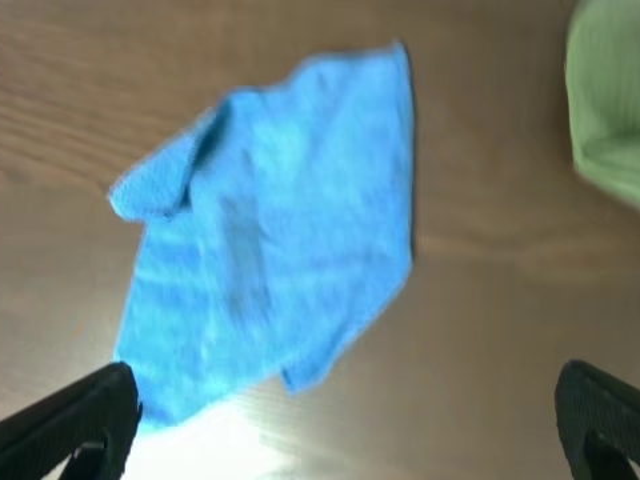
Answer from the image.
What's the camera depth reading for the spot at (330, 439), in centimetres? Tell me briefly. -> About 34.6 cm from the camera.
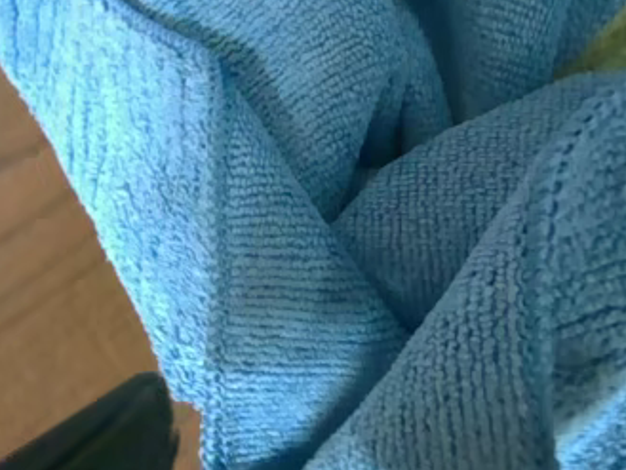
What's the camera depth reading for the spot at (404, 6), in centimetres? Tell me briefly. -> About 13.0 cm from the camera.
